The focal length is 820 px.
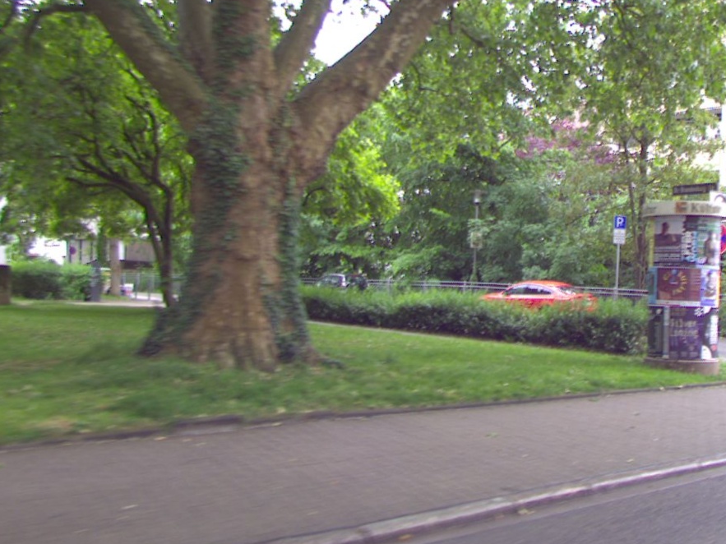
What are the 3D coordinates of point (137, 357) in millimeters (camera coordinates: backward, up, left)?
(-9896, -965, 2575)

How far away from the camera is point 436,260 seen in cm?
3574

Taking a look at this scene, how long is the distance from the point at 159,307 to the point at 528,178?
79.1ft

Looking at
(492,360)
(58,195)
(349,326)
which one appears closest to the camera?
(492,360)

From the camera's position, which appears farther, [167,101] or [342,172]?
[342,172]

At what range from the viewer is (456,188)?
1443 inches

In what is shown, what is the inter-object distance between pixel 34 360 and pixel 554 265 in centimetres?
2069

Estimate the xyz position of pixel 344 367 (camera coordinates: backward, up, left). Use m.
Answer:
(-10.31, -1.15, 0.20)

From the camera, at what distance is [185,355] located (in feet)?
31.9

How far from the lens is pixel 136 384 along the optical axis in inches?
342

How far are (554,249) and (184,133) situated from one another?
21.0 meters

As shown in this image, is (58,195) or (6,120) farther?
(58,195)

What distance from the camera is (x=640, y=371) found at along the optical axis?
11880mm

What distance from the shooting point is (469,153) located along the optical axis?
33.3 metres

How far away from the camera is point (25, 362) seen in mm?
10550

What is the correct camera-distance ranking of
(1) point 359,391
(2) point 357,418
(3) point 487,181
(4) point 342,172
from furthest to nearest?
(3) point 487,181 > (4) point 342,172 > (1) point 359,391 > (2) point 357,418

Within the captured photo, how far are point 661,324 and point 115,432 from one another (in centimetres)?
931

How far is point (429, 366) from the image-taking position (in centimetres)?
1083

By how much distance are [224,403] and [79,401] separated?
129 centimetres

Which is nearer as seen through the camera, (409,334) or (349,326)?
(409,334)

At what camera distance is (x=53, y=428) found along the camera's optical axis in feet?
23.3

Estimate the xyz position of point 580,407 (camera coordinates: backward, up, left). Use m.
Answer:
(-9.48, -1.55, -2.60)

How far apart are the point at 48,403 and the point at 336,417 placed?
2.64 metres
